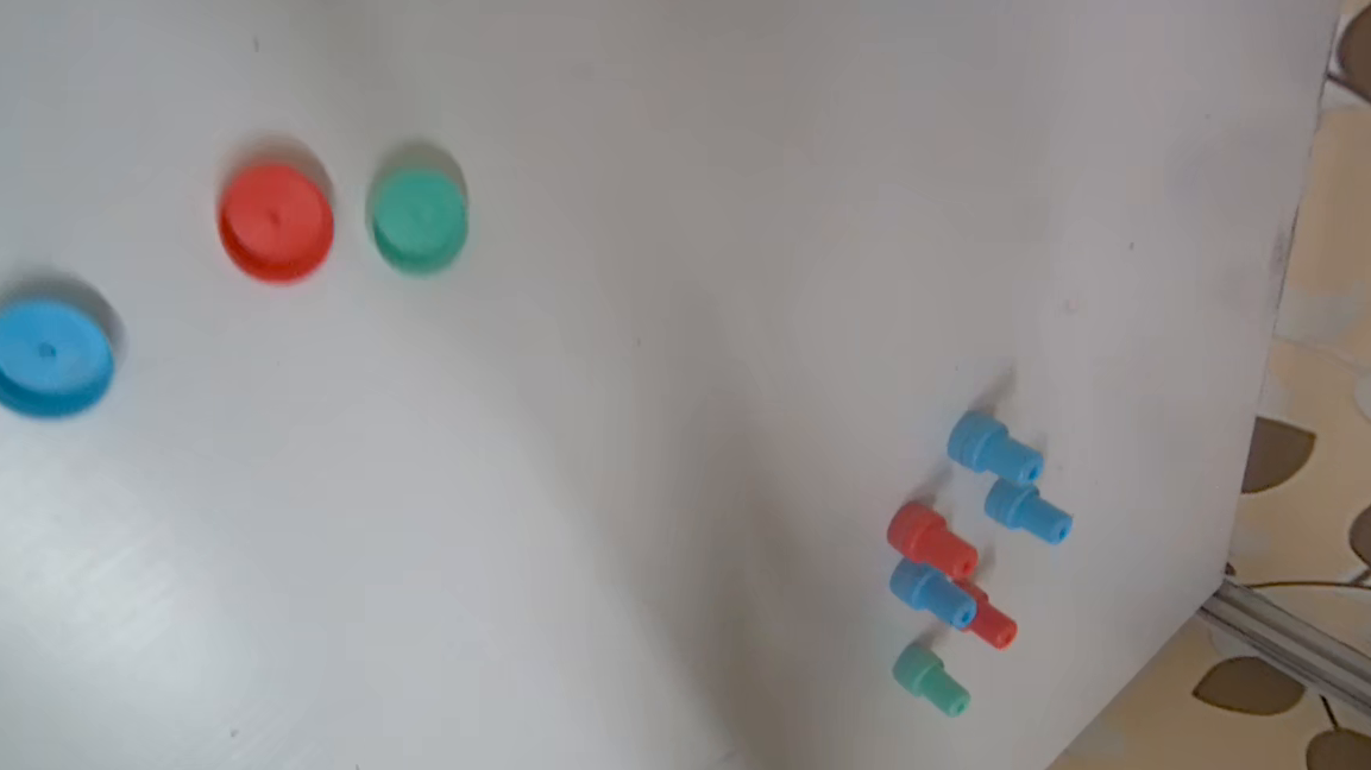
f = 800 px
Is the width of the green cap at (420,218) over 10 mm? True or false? true
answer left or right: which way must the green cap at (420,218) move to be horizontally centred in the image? right
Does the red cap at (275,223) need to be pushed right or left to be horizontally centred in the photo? right
